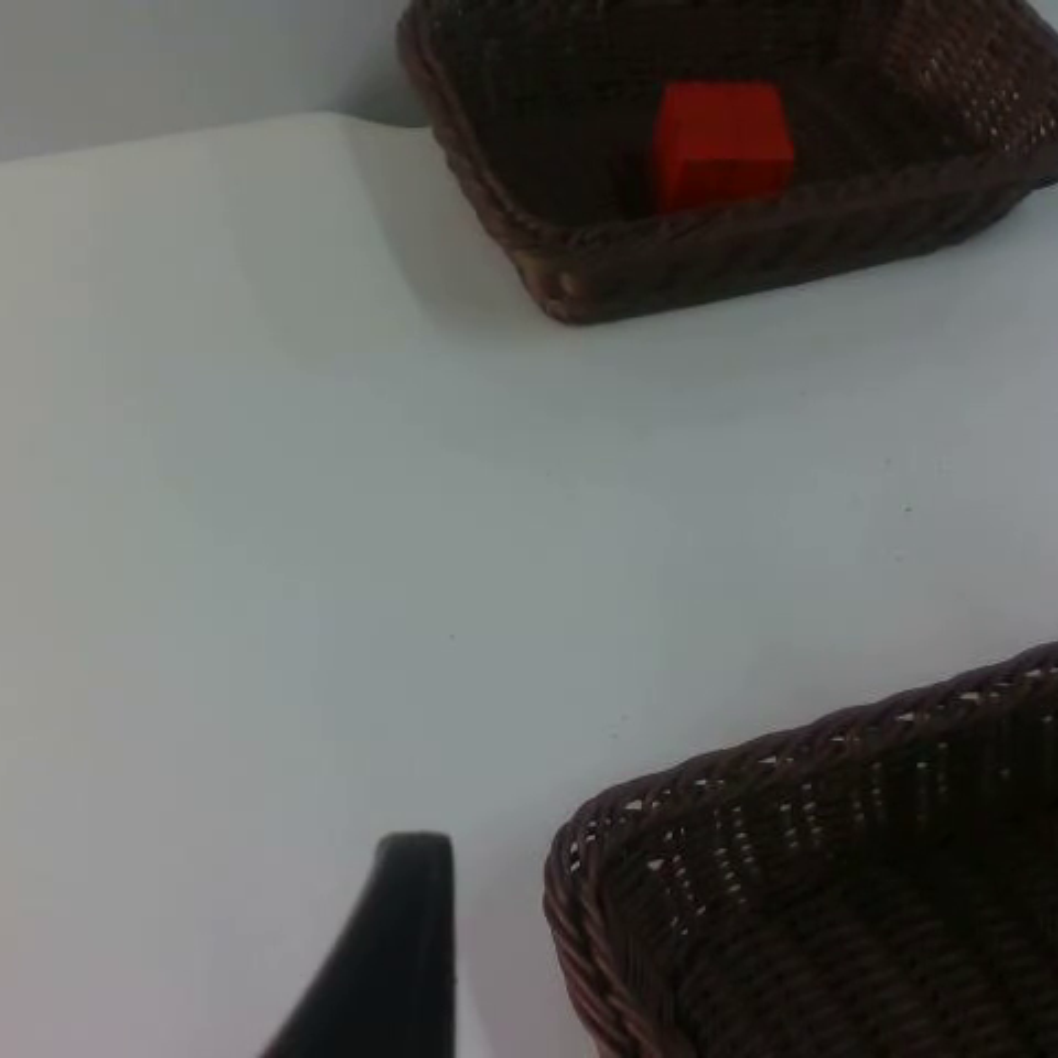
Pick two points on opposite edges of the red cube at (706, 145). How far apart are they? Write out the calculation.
Physical size ~ 5.8 cm
Edges: (653, 149), (789, 139)
Apparent size = sqrt((789 - 653)**2 + (149 - 139)**2) = 136 px
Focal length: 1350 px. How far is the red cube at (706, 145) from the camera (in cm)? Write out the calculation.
Distance from the camera = focal length * physical size / apparent size = 1350 * 5.8 / 136 = 57.6 cm
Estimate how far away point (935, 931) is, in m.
0.43
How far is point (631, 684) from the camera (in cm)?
49.7
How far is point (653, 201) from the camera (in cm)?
62.1
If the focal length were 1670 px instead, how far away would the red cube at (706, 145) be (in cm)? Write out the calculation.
Distance from the camera = focal length * physical size / apparent size = 1670 * 5.8 / 136 = 71.2 cm
